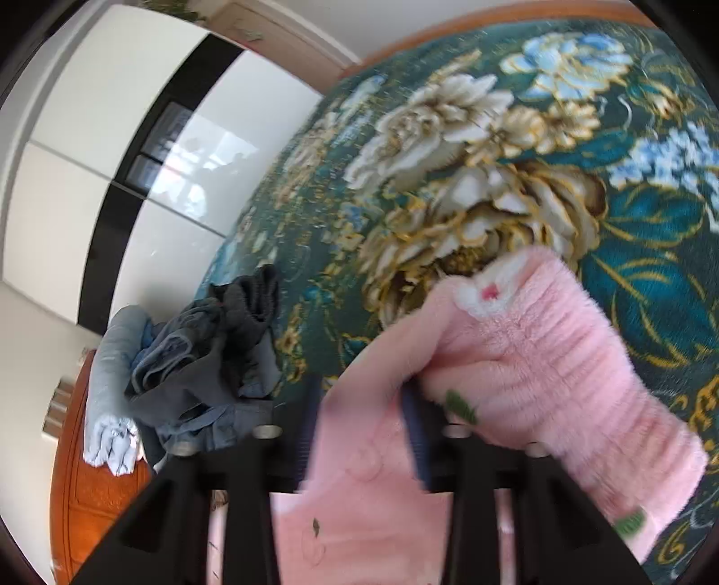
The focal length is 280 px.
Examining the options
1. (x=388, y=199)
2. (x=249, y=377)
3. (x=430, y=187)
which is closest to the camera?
(x=430, y=187)

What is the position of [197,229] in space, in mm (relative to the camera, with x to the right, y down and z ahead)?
(-940, -472, 1370)

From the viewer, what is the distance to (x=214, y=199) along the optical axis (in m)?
1.329

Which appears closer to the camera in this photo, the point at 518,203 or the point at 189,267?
the point at 518,203

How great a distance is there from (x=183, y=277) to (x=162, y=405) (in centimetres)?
148.9

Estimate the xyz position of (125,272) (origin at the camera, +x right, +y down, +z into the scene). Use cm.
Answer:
(-145.6, -23.1, 125.3)

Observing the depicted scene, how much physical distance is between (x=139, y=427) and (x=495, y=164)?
623 mm

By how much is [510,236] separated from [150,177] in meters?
4.741

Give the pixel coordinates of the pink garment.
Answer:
(516, 360)

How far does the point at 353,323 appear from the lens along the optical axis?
0.907 feet

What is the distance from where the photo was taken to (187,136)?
3.500 feet

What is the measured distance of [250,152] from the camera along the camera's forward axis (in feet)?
4.200

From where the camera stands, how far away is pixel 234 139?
3.937 ft

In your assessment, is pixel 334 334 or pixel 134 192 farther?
pixel 134 192

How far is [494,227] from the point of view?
0.615 feet

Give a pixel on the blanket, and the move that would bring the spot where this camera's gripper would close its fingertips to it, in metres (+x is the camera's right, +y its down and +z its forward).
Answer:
(449, 157), offset (0.096, -0.199, 0.123)

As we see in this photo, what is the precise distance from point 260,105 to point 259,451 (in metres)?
1.677

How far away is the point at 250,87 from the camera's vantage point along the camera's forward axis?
1.062 m

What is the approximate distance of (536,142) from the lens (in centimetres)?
17.3
